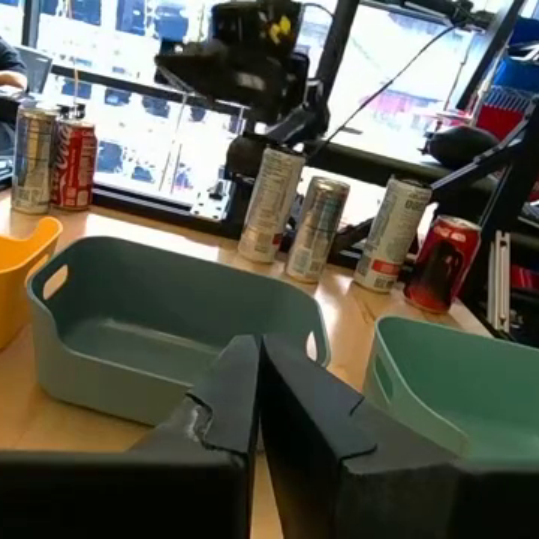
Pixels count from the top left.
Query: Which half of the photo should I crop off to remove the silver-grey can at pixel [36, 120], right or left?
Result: left
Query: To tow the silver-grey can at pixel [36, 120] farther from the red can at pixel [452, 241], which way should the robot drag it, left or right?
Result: left
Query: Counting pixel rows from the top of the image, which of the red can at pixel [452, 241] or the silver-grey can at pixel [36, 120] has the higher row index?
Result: the red can
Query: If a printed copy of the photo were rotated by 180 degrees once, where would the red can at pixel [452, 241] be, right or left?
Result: left
